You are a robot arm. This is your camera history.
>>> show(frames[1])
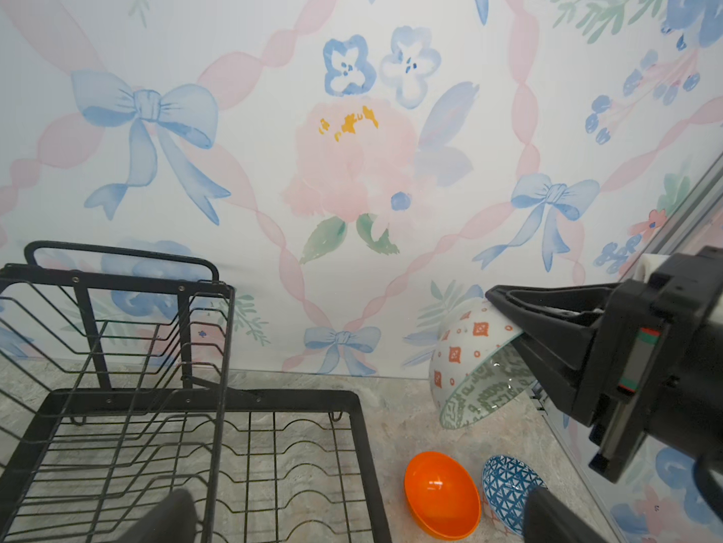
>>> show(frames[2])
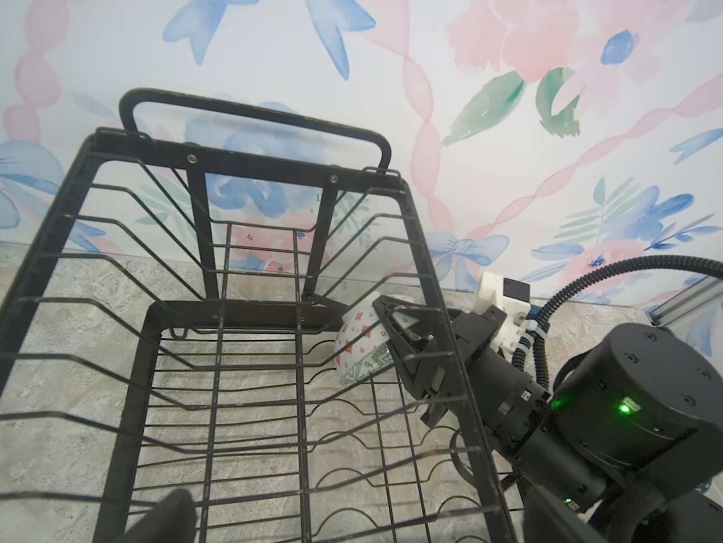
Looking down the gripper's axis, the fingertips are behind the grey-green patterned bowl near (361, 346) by 7.8 in.
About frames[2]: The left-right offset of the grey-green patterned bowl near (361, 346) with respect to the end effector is 0.2 in right.
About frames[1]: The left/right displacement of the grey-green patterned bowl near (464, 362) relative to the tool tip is 2.7 in right.
